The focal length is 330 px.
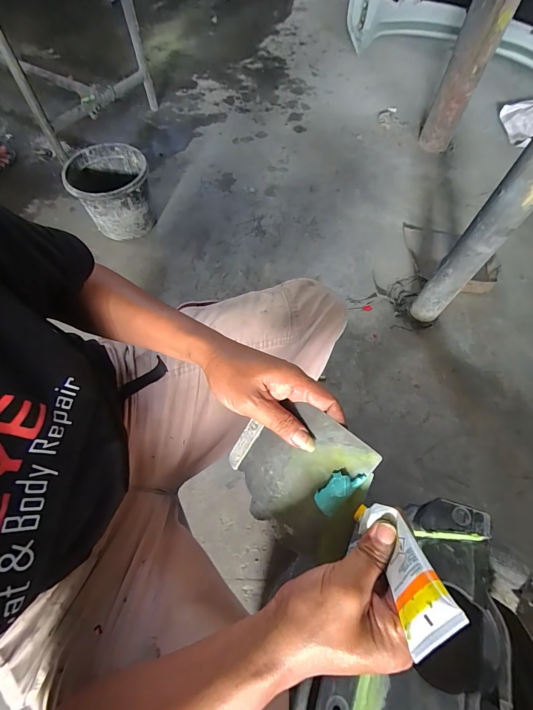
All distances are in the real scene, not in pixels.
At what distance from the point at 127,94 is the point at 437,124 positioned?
3.940 ft

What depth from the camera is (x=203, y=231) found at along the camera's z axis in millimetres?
1093

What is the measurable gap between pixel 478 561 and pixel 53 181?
165.5cm

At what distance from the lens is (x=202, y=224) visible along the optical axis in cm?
111.4

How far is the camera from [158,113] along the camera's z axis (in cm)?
140.0

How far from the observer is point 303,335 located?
544 millimetres

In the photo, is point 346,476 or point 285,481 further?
point 285,481

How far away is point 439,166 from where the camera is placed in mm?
1234

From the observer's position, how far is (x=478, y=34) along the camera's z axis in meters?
0.963

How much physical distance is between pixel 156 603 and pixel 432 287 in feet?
2.664

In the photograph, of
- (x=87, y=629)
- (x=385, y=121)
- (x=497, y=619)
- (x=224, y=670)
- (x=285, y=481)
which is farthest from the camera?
(x=385, y=121)

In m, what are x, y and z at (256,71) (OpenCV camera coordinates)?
(-0.049, -1.342, 1.570)

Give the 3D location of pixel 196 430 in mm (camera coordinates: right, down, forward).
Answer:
(-101, 110, 482)

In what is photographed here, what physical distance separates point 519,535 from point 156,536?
74.1 cm

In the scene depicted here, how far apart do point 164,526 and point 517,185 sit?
2.450 feet

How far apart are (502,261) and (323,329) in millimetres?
822

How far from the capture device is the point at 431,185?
1.203 metres

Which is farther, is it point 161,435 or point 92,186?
point 92,186

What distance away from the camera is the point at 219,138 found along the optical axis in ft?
4.321

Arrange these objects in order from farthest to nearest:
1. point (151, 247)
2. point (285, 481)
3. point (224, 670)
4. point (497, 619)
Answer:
point (151, 247), point (497, 619), point (285, 481), point (224, 670)

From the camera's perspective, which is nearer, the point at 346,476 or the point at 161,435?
the point at 346,476

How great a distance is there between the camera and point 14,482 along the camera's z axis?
28.3cm

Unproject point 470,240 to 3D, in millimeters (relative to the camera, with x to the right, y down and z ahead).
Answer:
(409, -231, 666)
